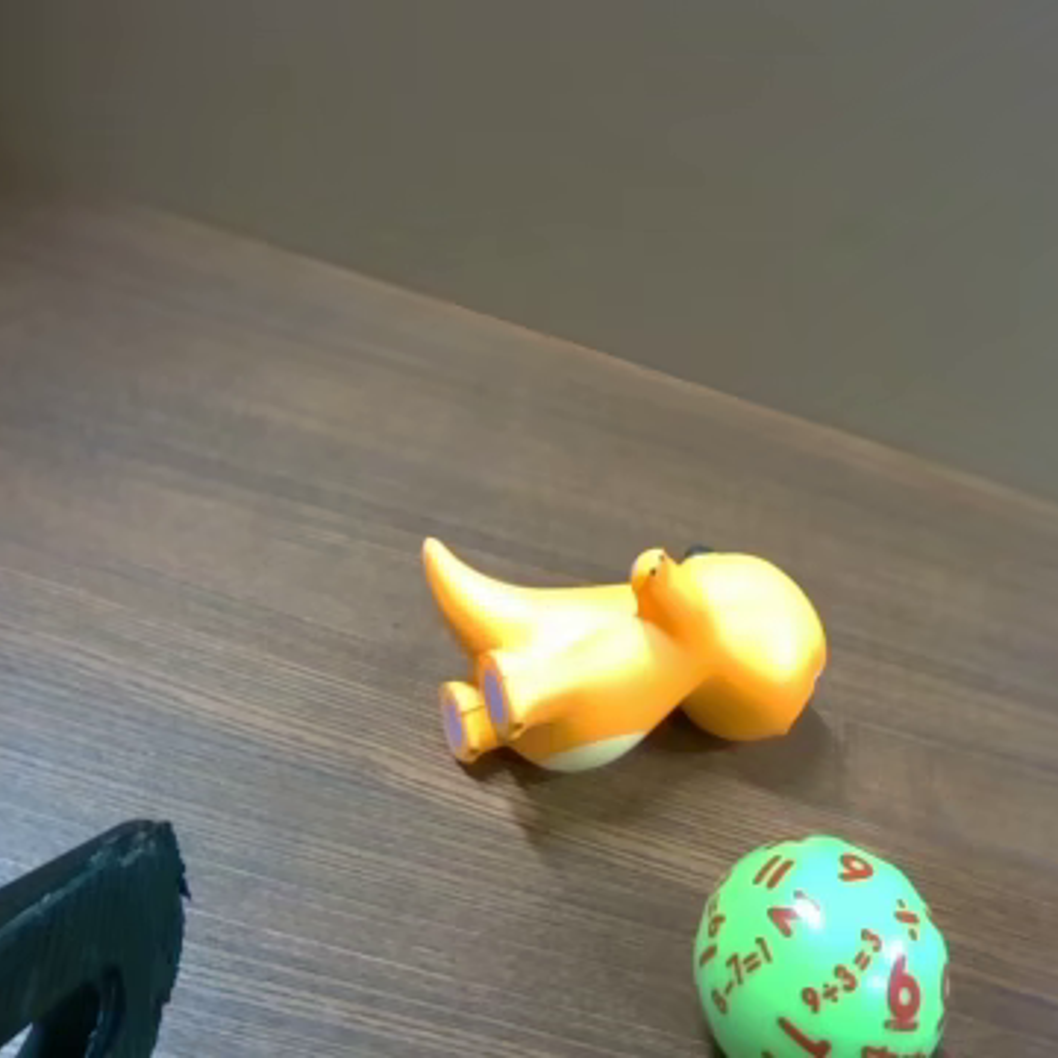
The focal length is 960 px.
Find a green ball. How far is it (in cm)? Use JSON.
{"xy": [824, 983], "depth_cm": 22.3}
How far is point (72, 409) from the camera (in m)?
0.42
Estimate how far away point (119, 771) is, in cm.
27.8
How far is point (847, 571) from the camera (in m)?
0.49
